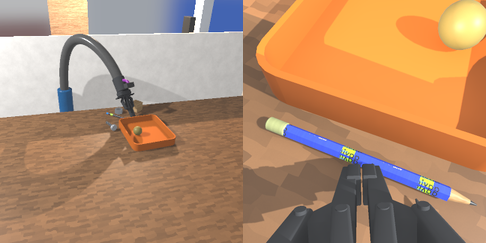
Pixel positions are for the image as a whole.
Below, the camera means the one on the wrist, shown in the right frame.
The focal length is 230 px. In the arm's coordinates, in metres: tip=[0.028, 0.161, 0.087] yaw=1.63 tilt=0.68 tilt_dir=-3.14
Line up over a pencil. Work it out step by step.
Pencil: at (365, 158)
Going straight down, the gripper lands at: (360, 182)
Error right in the image ≈ 0.003 m
Error up in the image ≈ 0.013 m
Image right, in the arm's axes = (cos(yaw), sin(yaw)) = (cos(1.63), sin(1.63)) = (-0.059, 0.998)
Image up, in the arm's axes = (-sin(yaw), cos(yaw)) = (-0.998, -0.059)
Move = error right × image right + error up × image up = 0.003 × (-0.059, 0.998) + 0.013 × (-0.998, -0.059) = (-0.013, 0.002) m
Target = tip + move = (0.028, 0.161) + (-0.013, 0.002) = (0.015, 0.163) m
Length of the move = √((-0.013)² + 0.002²) = 0.013 m
Already lined up (within 0.02 m)? 0.013 < 0.02, so yes
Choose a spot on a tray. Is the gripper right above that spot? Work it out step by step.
Tray: at (412, 69)
Going straight down, the gripper lands at: (360, 182)
Error right in the image ≈ 0.046 m
Error up in the image ≈ 0.092 m
Image right, in the arm's axes = (cos(yaw), sin(yaw)) = (cos(1.63), sin(1.63)) = (-0.059, 0.998)
Image up, in the arm's axes = (-sin(yaw), cos(yaw)) = (-0.998, -0.059)
Move = error right × image right + error up × image up = 0.046 × (-0.059, 0.998) + 0.092 × (-0.998, -0.059) = (-0.095, 0.040) m
Target = tip + move = (0.028, 0.161) + (-0.095, 0.040) = (-0.067, 0.201) m
Length of the move = √((-0.095)² + 0.040²) = 0.103 m
Lined up (within 0.02 m)? 0.103 ≥ 0.02, so no
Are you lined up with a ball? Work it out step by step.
Ball: at (463, 24)
Going straight down, the gripper lands at: (360, 182)
Error right in the image ≈ 0.081 m
Error up in the image ≈ 0.109 m
Image right, in the arm's axes = (cos(yaw), sin(yaw)) = (cos(1.63), sin(1.63)) = (-0.059, 0.998)
Image up, in the arm's axes = (-sin(yaw), cos(yaw)) = (-0.998, -0.059)
Move = error right × image right + error up × image up = 0.081 × (-0.059, 0.998) + 0.109 × (-0.998, -0.059) = (-0.114, 0.074) m
Target = tip + move = (0.028, 0.161) + (-0.114, 0.074) = (-0.086, 0.235) m
Length of the move = √((-0.114)² + 0.074²) = 0.136 m
Lined up (within 0.02 m)? 0.136 ≥ 0.02, so no
